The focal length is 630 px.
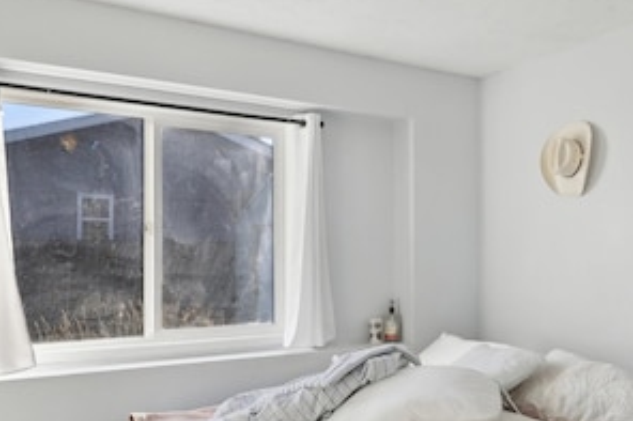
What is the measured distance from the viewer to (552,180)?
11.9 feet

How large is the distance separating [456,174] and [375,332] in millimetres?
1181

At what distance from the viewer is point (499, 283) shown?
4020 millimetres

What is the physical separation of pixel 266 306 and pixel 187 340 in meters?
0.52

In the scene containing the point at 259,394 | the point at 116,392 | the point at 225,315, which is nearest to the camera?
the point at 259,394

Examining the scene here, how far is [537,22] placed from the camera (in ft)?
10.7

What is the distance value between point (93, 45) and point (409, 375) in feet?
7.11

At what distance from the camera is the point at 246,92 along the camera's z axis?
3.58m

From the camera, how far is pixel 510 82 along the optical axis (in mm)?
4032

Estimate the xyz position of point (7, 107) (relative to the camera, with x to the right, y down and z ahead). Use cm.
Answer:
(-148, -48, 332)

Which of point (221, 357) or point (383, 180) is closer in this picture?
point (221, 357)

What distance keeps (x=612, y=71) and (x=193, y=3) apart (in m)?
2.18

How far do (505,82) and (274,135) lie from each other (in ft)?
4.99

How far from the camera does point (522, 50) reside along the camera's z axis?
12.1 feet

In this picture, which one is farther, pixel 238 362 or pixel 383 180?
pixel 383 180

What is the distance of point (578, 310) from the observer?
3439mm

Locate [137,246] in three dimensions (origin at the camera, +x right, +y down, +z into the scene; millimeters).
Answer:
(-947, 211, 3545)

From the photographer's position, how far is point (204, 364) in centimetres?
337

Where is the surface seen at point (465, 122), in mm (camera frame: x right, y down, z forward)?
(1011, -579, 4234)

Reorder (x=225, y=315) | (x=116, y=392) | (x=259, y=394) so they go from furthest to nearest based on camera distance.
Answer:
(x=225, y=315) > (x=116, y=392) > (x=259, y=394)

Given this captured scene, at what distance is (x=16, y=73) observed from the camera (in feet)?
10.8

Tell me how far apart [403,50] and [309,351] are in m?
1.86

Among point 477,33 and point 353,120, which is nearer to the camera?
point 477,33
